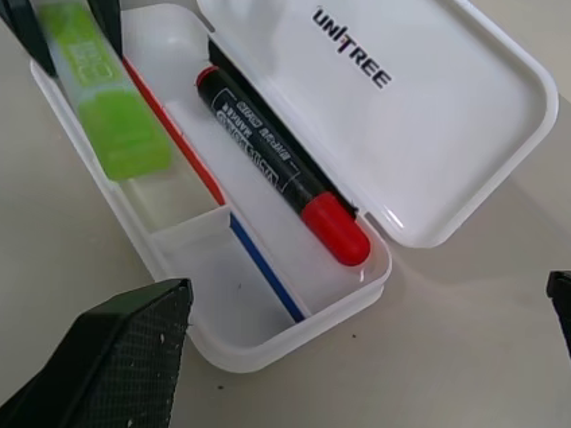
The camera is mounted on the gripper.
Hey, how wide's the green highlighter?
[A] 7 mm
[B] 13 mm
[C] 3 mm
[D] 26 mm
[D]

